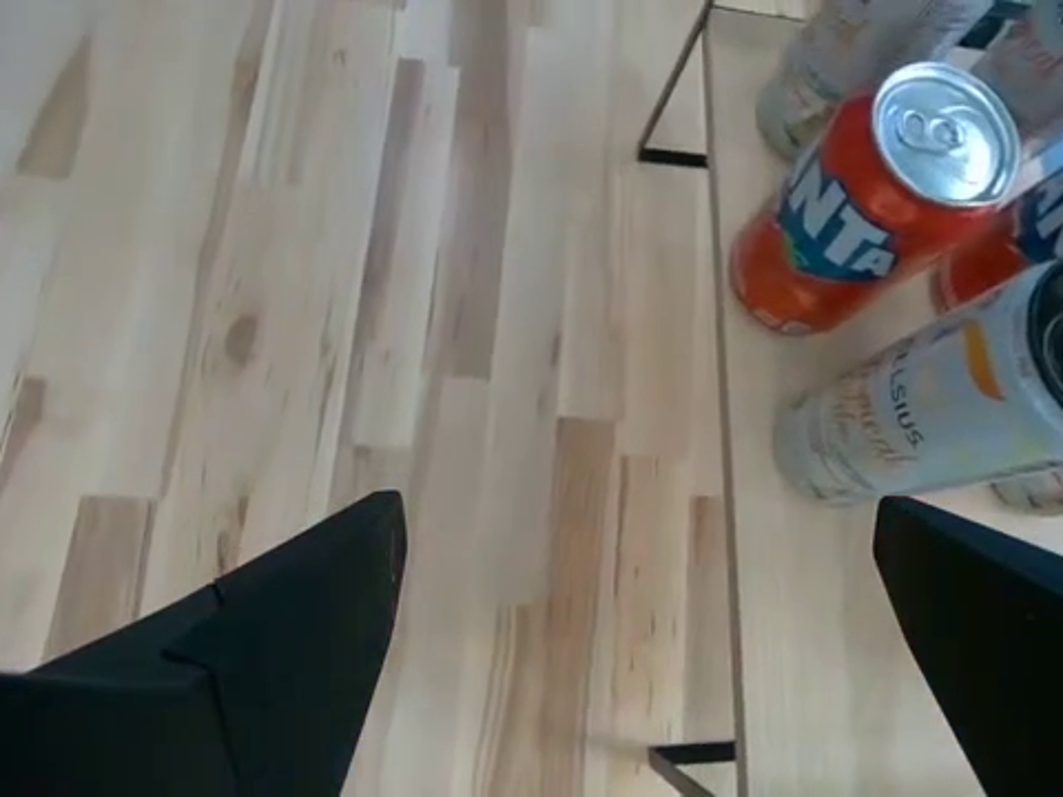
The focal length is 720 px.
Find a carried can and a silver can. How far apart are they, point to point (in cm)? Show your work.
Carried can: pixel (1048, 379), depth ≈ 18.4 cm
Silver can: pixel (867, 36), depth ≈ 29.3 cm
Offset across the image ≈ 14.4 cm
Depth offset = 29.3 - 18.4 = 10.9 cm
Distance = sqrt(offset across the image^2 + depth offset^2) = sqrt(14.4^2 + 10.9^2) = 18.1 cm
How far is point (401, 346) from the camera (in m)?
0.458
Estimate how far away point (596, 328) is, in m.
0.487
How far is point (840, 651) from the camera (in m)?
0.312
